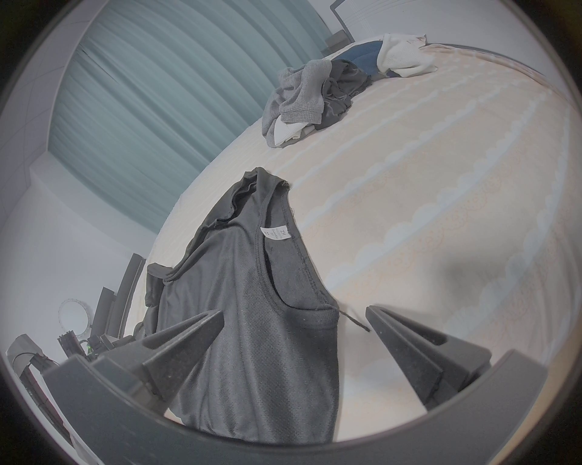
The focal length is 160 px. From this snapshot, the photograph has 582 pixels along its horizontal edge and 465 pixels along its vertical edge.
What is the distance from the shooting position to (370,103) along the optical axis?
0.236m

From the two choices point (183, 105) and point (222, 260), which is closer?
point (222, 260)

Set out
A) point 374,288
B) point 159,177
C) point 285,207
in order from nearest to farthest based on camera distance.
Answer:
point 374,288 → point 285,207 → point 159,177

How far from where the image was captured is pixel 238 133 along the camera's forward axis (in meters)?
1.331

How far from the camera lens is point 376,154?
163mm

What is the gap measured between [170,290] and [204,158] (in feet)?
5.258

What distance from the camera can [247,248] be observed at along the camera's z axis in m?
0.200

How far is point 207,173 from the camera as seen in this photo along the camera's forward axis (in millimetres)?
899

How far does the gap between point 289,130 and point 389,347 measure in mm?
356

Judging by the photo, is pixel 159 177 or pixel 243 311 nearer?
pixel 243 311

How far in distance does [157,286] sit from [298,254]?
1.430ft

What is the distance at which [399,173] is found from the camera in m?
0.132

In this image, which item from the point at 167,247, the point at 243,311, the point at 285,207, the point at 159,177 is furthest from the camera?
the point at 159,177

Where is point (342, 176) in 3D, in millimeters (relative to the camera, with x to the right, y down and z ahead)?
(63, -67, 177)

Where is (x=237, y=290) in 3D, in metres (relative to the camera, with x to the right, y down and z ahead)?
(-0.061, 0.067, 0.169)

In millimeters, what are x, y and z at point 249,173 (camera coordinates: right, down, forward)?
(-89, -128, 323)

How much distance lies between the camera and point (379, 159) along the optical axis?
0.510 ft

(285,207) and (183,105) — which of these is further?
(183,105)

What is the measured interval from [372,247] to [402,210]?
4.2 centimetres

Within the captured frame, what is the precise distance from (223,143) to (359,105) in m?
1.529

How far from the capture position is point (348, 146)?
201mm

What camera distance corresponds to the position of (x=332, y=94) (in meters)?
0.267

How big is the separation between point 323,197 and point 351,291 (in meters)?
0.110
